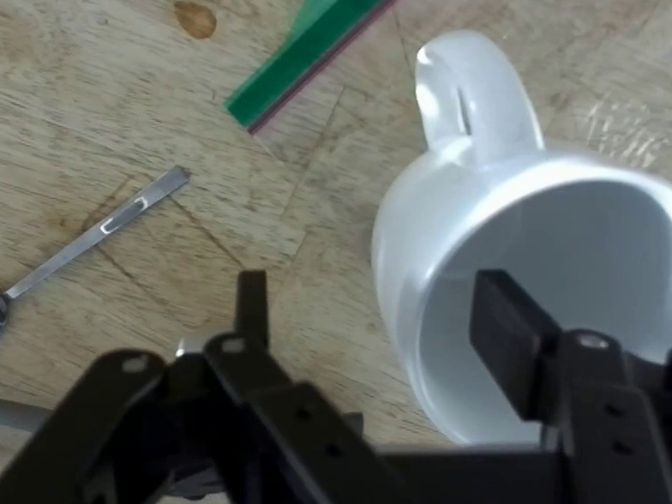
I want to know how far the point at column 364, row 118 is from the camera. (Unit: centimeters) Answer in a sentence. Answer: The estimated depth of the point at column 364, row 118 from the camera is 26.4cm.
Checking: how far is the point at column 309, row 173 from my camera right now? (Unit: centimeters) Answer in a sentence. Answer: The estimated depth of the point at column 309, row 173 from the camera is 26.9cm.
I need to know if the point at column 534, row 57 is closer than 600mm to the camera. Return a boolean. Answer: True
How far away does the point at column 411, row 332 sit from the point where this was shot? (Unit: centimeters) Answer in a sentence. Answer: From where the picture was taken, the point at column 411, row 332 is about 17.9cm away.
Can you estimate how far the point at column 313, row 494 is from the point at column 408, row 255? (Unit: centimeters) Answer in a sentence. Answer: The point at column 408, row 255 and the point at column 313, row 494 are 11.1cm apart.
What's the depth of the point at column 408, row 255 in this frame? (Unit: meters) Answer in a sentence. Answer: The camera sees the point at column 408, row 255 at a depth of 0.185m.
